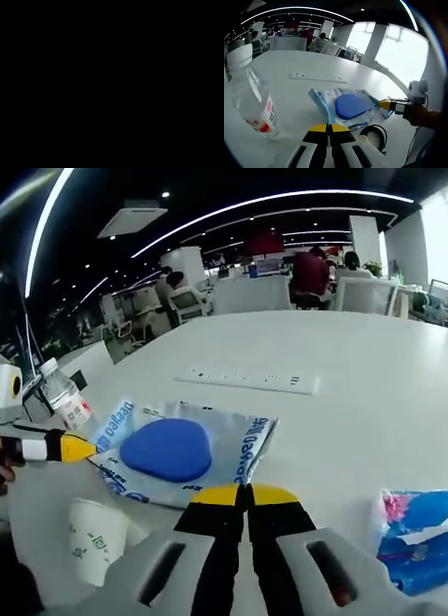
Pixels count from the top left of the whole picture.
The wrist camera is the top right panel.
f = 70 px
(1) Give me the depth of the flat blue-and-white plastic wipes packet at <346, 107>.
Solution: Depth: 0.170 metres.
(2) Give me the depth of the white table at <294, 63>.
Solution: Depth: 0.436 metres.
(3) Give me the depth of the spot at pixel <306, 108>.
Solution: Depth: 0.217 metres.
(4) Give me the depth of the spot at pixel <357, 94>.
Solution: Depth: 0.226 metres.
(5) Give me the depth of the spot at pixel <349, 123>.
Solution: Depth: 0.147 metres.
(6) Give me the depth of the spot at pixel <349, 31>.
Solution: Depth: 3.451 metres.
